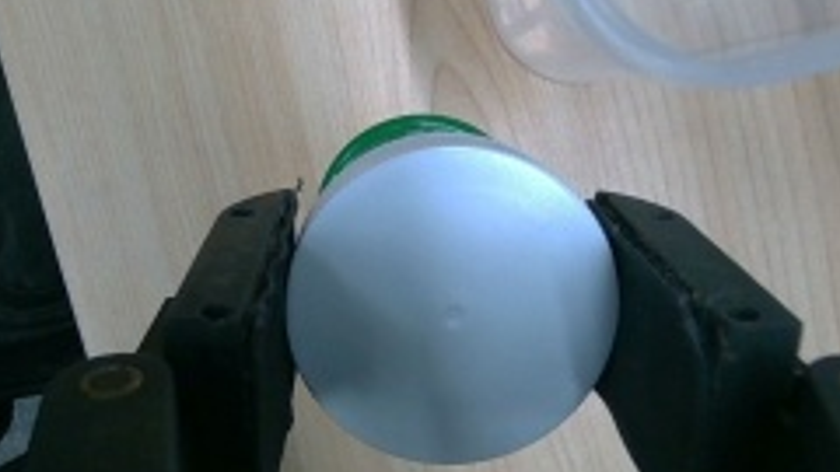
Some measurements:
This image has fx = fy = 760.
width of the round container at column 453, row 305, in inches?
1.5 inches
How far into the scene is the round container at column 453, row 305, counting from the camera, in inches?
3.4 inches
